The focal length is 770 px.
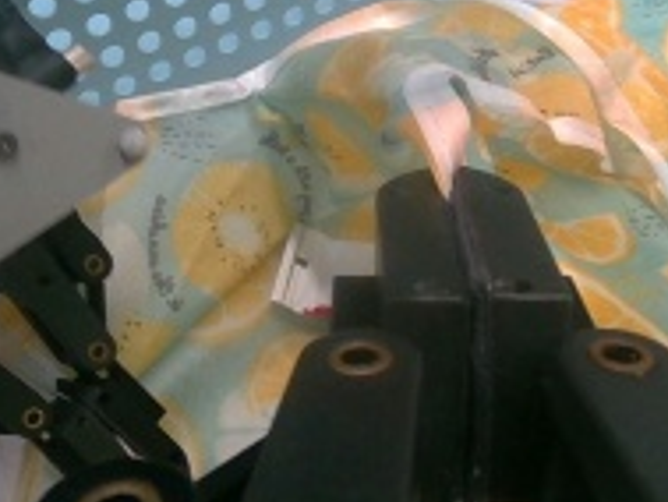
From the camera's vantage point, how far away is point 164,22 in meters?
0.287

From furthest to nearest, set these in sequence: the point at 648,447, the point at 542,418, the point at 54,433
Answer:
the point at 54,433 > the point at 542,418 > the point at 648,447

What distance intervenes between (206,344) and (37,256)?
71 millimetres

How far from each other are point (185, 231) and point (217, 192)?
1.6 cm

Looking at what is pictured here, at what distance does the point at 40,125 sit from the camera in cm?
13.5

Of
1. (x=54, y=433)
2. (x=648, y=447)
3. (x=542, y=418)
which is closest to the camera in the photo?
(x=648, y=447)

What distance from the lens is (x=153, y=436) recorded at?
211 millimetres

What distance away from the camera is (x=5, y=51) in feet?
0.512

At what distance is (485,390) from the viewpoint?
80 mm

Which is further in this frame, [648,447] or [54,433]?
[54,433]

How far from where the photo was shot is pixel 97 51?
284mm

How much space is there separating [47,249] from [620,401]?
0.162 metres

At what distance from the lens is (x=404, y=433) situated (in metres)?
0.062

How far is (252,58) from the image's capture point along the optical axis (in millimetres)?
322

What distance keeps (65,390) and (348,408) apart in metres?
0.157

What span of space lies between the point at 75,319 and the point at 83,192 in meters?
0.067

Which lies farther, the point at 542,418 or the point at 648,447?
the point at 542,418

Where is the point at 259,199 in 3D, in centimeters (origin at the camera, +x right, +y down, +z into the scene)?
(-2.4, -1.7, 25.2)

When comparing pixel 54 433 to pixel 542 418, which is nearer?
pixel 542 418

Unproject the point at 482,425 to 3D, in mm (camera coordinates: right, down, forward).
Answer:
(16, 18, 81)

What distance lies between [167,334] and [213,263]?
0.085ft

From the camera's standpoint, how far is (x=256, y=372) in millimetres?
243

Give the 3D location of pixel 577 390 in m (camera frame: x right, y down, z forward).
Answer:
(0.021, 0.012, 0.067)
